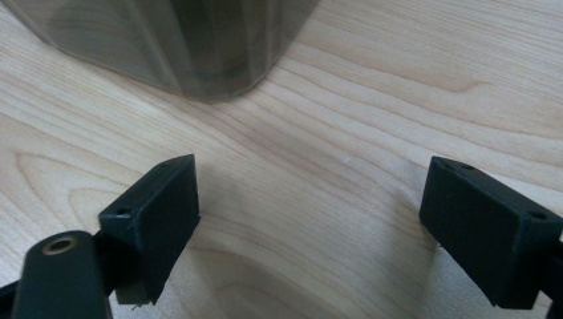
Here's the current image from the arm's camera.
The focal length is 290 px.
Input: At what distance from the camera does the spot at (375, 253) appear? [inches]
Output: 3.7 in
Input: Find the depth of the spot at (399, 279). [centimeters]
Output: 9.1 cm
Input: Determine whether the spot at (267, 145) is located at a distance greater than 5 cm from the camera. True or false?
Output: true
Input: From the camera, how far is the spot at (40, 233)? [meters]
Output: 0.099 m
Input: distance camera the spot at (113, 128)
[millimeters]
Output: 119 mm
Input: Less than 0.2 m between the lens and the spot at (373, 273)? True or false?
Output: true
